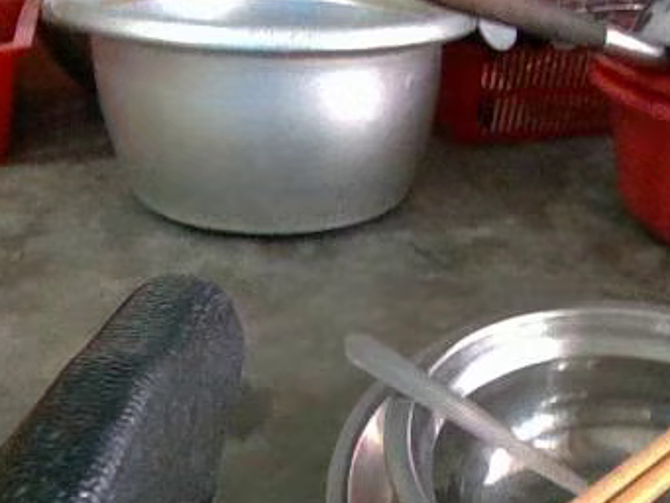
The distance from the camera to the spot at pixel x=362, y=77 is 15.9 inches.
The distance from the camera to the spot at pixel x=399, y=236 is 18.2 inches.
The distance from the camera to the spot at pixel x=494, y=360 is 10.3 inches.
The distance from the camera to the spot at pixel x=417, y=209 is 19.7 inches.
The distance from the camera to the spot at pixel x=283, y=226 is 17.5 inches.
